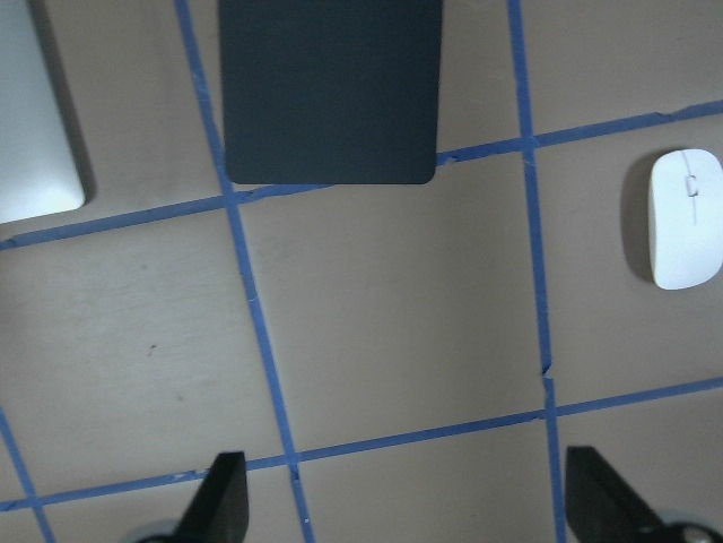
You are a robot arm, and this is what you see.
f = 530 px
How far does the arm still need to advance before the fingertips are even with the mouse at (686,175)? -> approximately 9.8 inches
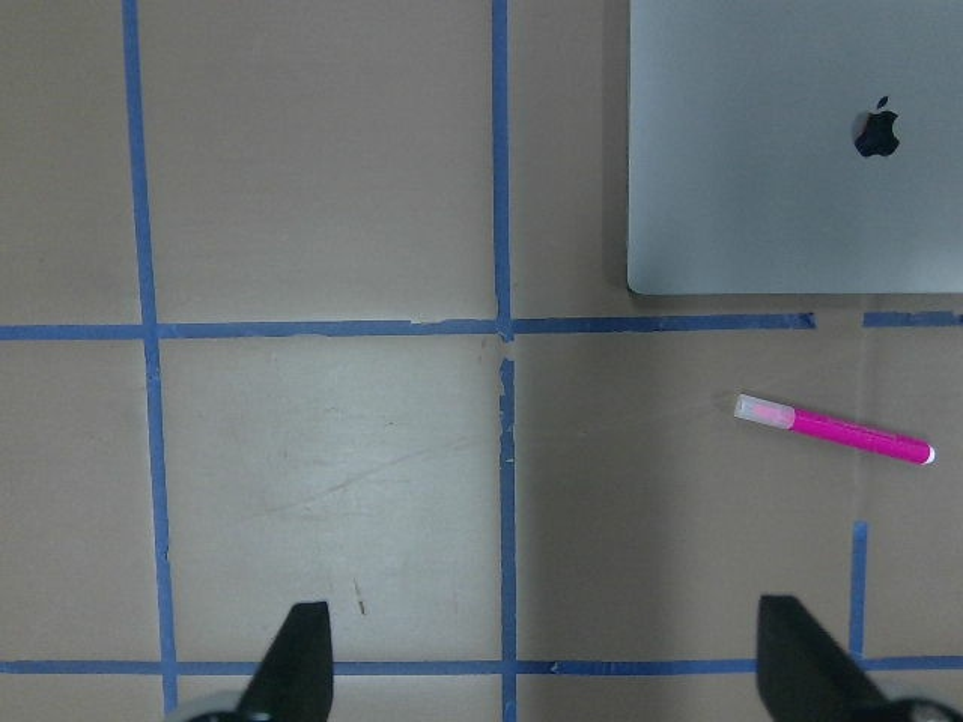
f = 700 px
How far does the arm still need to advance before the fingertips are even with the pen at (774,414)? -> approximately 12.0 inches
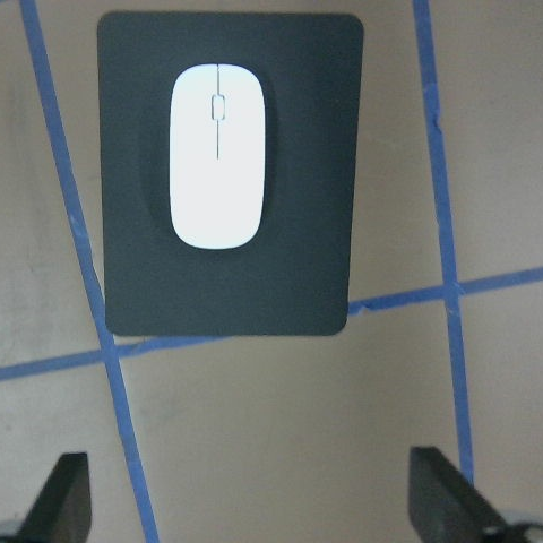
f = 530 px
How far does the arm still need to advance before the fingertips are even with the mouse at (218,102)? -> approximately 6.7 inches
